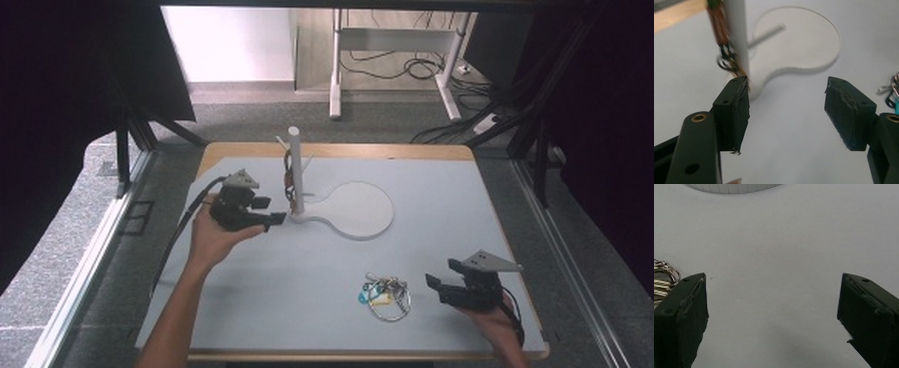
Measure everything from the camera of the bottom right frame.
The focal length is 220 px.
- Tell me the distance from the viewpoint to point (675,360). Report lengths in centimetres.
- Roughly 6.5 centimetres.
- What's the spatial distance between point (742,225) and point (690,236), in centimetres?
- My estimate is 4.8 centimetres.
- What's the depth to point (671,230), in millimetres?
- Around 191 millimetres.
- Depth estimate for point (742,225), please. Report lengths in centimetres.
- I'd say 19.7 centimetres.
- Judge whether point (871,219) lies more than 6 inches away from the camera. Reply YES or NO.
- YES
